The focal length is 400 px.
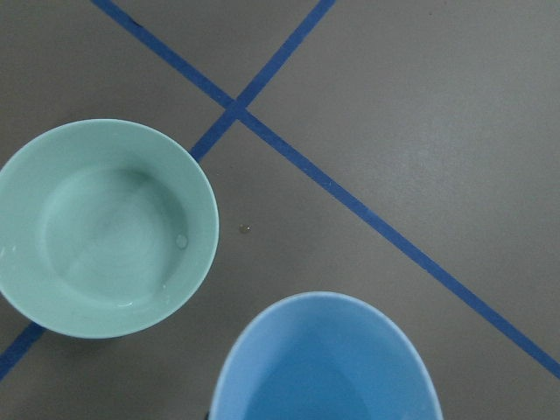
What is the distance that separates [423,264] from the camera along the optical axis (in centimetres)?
30.4

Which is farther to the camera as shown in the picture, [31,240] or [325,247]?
[325,247]

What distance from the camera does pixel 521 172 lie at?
0.339 m

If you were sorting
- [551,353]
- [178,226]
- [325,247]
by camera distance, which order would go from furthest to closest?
[551,353], [325,247], [178,226]

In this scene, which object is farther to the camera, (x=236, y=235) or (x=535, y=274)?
(x=535, y=274)

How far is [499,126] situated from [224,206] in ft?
0.798

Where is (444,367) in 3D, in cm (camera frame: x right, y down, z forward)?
(11.9, 11.6, 29.3)

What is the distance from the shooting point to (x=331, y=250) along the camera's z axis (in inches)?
11.44

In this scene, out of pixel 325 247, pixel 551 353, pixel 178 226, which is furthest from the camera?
pixel 551 353

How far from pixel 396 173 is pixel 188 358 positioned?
0.201m

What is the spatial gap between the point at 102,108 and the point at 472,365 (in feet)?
1.055

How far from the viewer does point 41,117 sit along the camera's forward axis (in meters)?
0.265

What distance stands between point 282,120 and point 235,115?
0.035 metres

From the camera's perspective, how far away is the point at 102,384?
0.244 meters

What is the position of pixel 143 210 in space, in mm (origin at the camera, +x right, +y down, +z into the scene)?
(-89, 1, 264)

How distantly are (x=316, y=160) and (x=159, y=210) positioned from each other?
0.387 ft

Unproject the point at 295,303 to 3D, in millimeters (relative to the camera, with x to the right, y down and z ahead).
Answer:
(5, 32, 135)

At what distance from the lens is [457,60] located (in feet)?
1.136

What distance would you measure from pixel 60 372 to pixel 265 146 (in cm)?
19.5

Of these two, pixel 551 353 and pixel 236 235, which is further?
pixel 551 353

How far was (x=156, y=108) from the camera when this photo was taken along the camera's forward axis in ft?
0.926

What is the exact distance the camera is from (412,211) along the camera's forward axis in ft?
1.019

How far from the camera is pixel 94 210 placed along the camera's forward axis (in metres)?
0.258
